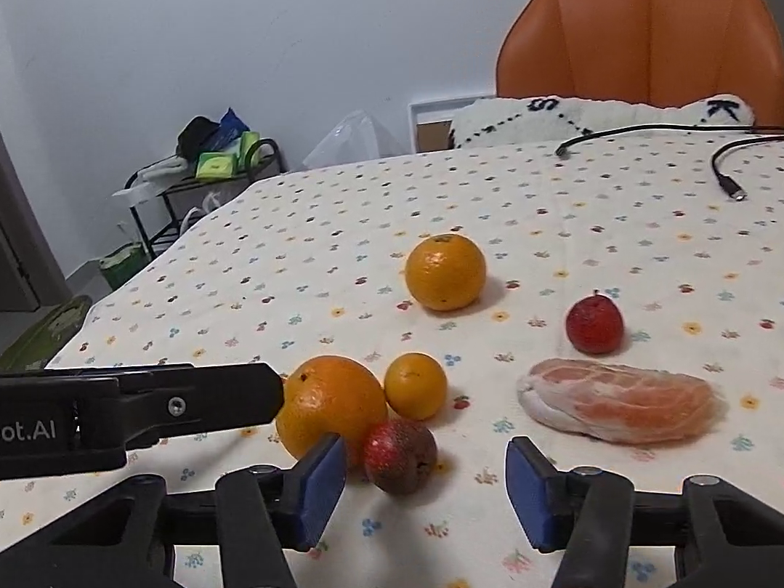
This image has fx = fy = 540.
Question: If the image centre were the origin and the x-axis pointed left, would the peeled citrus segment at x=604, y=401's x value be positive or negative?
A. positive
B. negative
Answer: B

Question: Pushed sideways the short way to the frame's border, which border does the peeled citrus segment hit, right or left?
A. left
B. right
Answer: B

